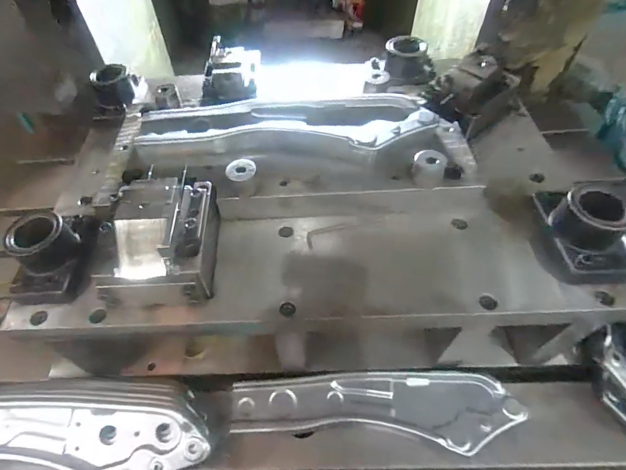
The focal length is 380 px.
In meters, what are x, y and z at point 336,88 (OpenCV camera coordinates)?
(0.046, -0.298, 0.782)

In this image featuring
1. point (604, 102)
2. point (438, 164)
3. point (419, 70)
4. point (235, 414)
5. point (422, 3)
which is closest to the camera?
point (438, 164)

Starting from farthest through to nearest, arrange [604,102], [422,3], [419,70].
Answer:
[604,102] → [422,3] → [419,70]

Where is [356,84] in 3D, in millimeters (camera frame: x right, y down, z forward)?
(86, -308, 791)

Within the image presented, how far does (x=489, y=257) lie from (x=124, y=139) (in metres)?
0.57

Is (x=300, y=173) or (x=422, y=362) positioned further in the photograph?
(x=422, y=362)

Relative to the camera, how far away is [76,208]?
0.55m

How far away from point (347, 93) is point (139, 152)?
429 millimetres

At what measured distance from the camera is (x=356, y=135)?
1.818 ft

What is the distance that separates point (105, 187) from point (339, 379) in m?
0.47

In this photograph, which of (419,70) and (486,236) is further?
(419,70)

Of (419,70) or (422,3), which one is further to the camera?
(422,3)

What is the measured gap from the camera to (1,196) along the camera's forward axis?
83.9 centimetres

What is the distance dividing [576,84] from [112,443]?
5.817ft

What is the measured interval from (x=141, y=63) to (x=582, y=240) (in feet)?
3.89

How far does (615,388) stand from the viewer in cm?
61.6

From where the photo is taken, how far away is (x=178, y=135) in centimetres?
57.4

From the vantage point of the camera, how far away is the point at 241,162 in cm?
49.9

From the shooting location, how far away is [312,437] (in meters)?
0.59

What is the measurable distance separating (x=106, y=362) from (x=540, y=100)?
47.58 inches

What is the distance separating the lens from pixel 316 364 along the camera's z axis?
0.62 metres

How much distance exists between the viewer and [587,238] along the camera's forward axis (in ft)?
1.61

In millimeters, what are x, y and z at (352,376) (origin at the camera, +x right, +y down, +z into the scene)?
(62, 227, 621)
